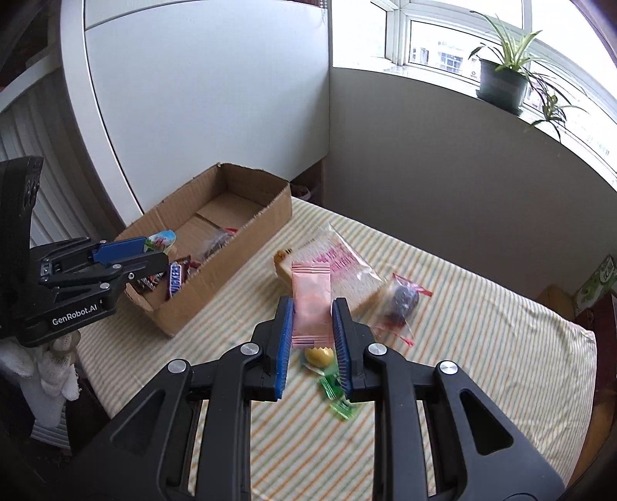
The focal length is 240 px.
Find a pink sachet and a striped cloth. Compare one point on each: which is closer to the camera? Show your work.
Pink sachet: pixel (309, 277), depth ~ 12.6 cm
Striped cloth: pixel (491, 320), depth ~ 22.9 cm
Comparison: 12.6 < 22.9
Answer: pink sachet
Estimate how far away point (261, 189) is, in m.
0.37
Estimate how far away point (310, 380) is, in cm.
20.6
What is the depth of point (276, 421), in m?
0.18
